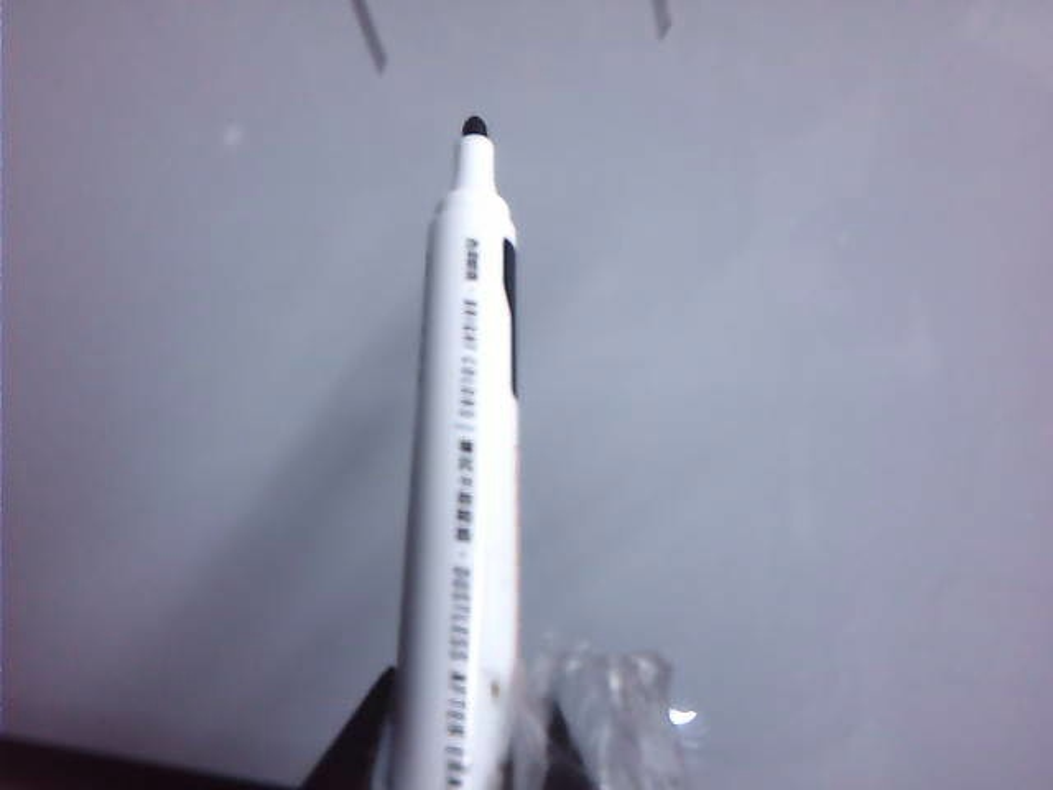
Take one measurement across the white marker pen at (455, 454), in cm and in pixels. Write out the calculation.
Real size ≈ 1.5 cm
Edge pixels: (414, 451), (519, 460)
Size in pixels = √((519 - 414)² + (460 - 451)²) = 105 px
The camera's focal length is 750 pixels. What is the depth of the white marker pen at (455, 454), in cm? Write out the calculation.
Depth = focal length · real size / size in pixels = 750 · 1.5 / 105 = 10.7 cm
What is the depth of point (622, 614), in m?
0.37
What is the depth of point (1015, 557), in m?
0.29
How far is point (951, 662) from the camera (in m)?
0.33
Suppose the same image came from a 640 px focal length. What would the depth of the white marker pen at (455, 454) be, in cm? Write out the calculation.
Depth = focal length · real size / size in pixels = 640 · 1.5 / 105 = 9.1 cm
